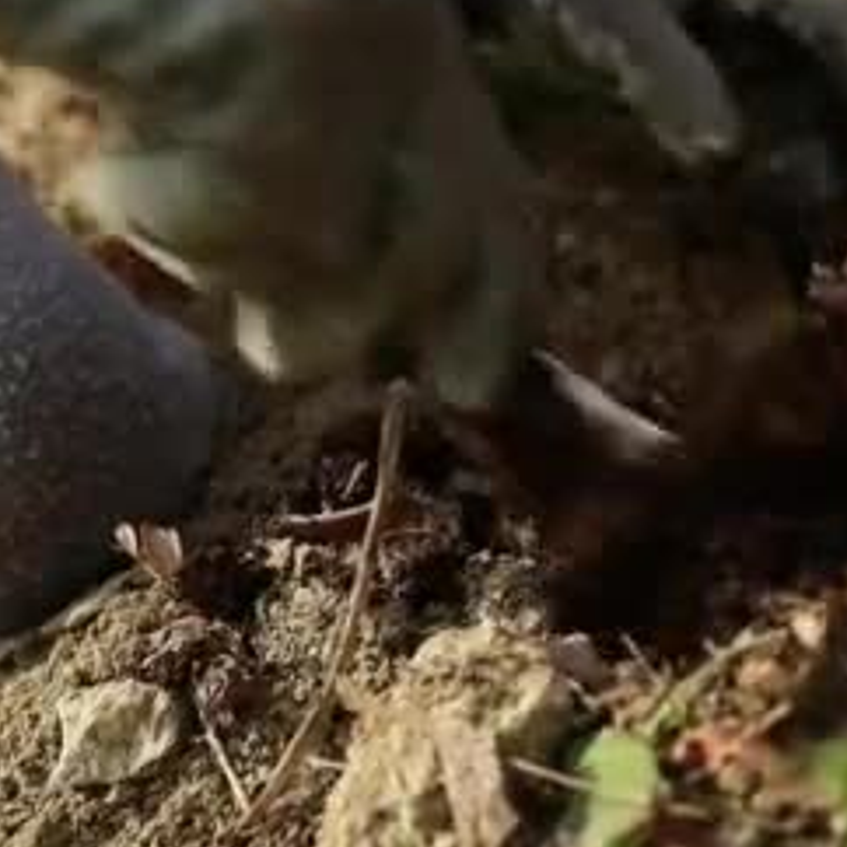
the thin dry stick located at column 348, row 614 z distance from camera (centimeters) = 108
the surface at column 309, row 12 camera distance (centimeters) = 96
distance camera to the gray work glove located at column 229, row 68 (centimeters) = 97
est. distance the gray work glove located at column 229, row 68 to the thin dry stick located at column 348, row 614 (centimeters) = 18
more distant: the surface at column 127, row 404 or the surface at column 183, row 103 = surface at column 127, row 404
lens-to-small stone located at column 113, row 733 distance (centimeters) = 110
the surface at column 778, row 407 depth (from camera) (centimeters) = 110
distance between the surface at column 309, row 12 and the small stone located at column 113, row 733 (centimeters) = 24
